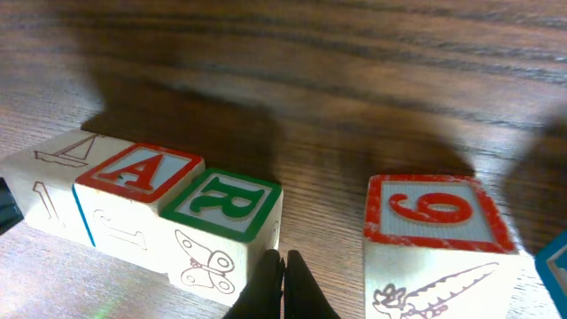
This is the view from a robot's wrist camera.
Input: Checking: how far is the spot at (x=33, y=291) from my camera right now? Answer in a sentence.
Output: That's 22.3 centimetres.
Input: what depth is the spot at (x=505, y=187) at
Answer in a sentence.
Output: That's 7.7 centimetres.
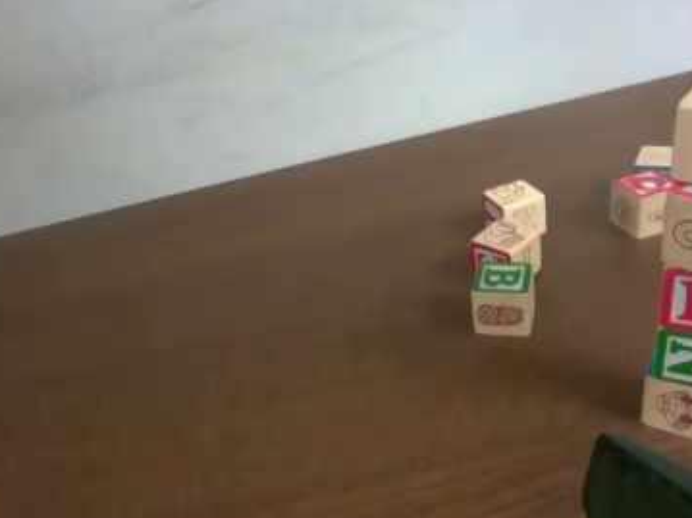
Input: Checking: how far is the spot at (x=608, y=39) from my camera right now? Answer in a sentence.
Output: That's 60.6 centimetres.
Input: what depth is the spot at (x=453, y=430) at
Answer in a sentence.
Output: That's 31.7 centimetres.
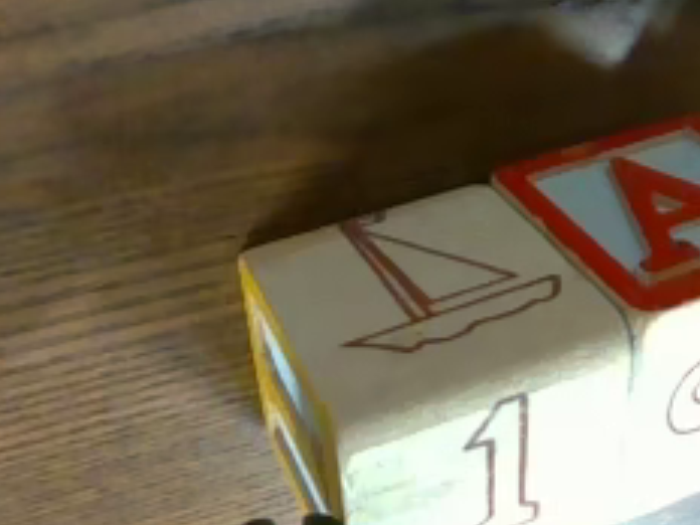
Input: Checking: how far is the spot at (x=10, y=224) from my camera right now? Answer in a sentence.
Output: That's 9.7 centimetres.
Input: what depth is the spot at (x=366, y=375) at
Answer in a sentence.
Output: That's 9.4 centimetres.
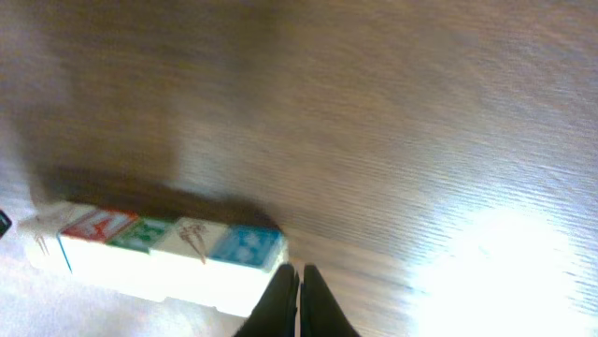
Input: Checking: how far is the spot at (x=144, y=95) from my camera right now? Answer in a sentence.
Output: That's 14.9 centimetres.
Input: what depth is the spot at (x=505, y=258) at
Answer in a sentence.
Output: That's 13.1 centimetres.
